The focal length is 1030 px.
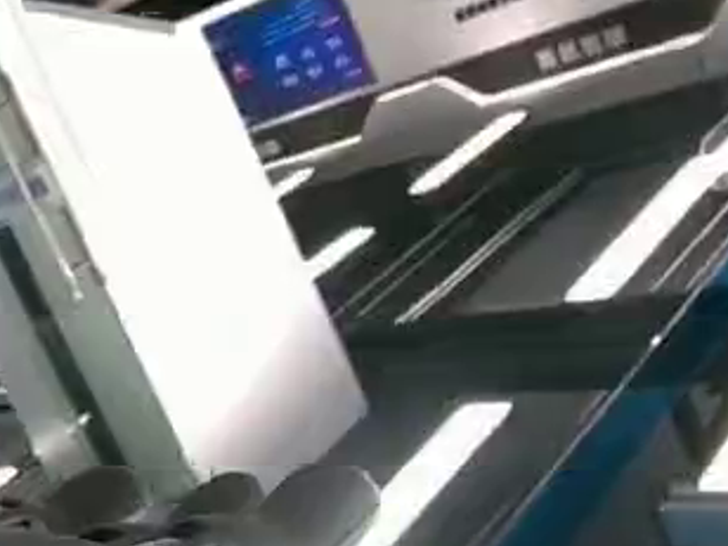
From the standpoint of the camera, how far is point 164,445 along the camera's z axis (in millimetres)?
3408

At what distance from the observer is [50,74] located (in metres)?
3.130

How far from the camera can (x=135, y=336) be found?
3264mm

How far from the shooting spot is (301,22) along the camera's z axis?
7131mm

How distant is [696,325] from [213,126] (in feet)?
5.375

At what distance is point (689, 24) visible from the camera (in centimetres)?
628.4

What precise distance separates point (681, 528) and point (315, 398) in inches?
55.97

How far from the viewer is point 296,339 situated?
3.687 m

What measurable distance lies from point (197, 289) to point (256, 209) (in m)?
0.376

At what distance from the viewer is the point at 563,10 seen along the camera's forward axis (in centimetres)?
657.8

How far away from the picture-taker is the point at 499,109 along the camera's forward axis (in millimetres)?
6687

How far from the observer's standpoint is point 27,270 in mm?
3442

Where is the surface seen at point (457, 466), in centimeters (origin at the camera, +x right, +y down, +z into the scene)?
(26.2, 59.0, 328.0)

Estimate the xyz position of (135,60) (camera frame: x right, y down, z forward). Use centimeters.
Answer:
(-75.5, -70.9, 331.6)

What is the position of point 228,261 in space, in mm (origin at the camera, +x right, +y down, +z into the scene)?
(-472, -40, 3510)
